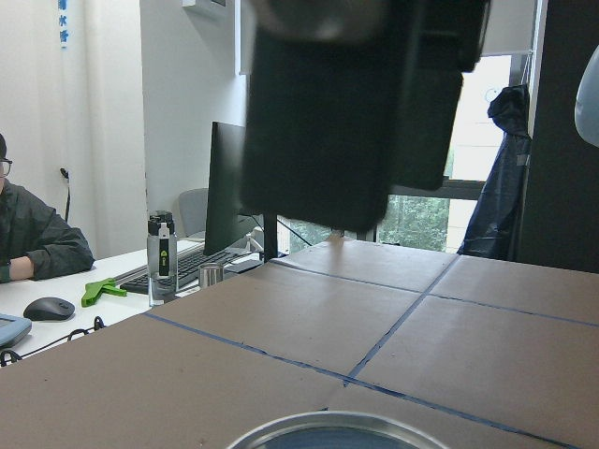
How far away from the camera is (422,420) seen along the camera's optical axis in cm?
48.5

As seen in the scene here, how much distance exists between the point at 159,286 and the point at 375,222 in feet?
3.275

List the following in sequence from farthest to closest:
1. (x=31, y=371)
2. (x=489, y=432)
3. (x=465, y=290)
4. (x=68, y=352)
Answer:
(x=465, y=290), (x=68, y=352), (x=31, y=371), (x=489, y=432)

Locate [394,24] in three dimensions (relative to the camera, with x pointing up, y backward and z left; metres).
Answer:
(0.033, -0.072, -0.016)

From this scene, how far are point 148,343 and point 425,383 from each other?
401 millimetres

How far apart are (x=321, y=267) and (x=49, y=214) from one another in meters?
0.866

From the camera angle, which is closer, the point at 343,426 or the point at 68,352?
the point at 343,426

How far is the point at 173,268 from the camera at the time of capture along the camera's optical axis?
40.55 inches

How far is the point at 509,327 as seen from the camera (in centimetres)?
74.5

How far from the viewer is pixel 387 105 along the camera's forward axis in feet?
0.252

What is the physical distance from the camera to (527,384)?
566mm

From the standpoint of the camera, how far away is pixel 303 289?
0.913 meters

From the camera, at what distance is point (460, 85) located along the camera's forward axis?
119 mm

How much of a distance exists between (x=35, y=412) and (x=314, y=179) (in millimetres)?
537

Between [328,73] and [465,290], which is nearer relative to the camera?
[328,73]

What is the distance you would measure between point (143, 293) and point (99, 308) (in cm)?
12.9

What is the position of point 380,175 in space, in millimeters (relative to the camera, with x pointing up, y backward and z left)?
(10, -81, -15)

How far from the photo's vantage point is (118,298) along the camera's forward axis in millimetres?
1107

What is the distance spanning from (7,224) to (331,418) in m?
1.169

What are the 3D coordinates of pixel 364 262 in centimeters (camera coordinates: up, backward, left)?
(-9.4, -115.2, -17.1)

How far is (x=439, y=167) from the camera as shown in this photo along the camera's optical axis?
4.97 inches

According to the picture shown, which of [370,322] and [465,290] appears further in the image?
[465,290]

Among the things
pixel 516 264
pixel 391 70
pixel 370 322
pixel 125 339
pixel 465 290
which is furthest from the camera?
pixel 516 264
